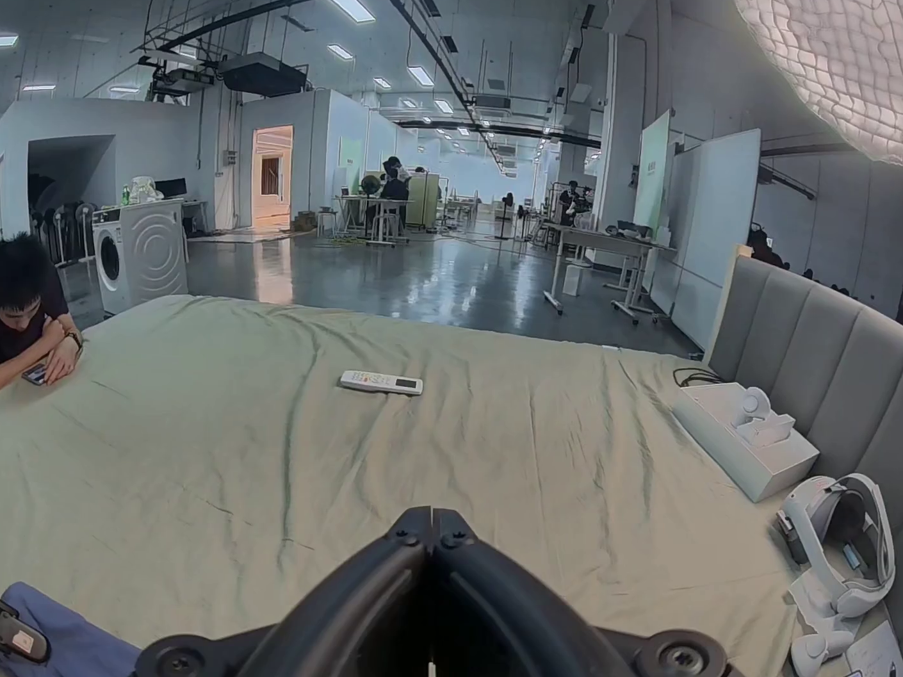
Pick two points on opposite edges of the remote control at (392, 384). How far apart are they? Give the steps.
Actual size ≈ 15.8 cm
Endpoints: (341, 378), (422, 388)
Size in pixels = sqrt((422 - 341)^2 + (388 - 378)^2) = 82 px
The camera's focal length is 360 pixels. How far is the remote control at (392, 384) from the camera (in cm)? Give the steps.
Distance = focal length * actual size / size in pixels = 360 * 15.8 / 82 = 69.4 cm
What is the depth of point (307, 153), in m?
6.208
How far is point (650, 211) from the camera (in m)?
3.264
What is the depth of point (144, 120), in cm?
443.3
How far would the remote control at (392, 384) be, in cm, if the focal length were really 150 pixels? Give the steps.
Distance = focal length * actual size / size in pixels = 150 * 15.8 / 82 = 28.9 cm
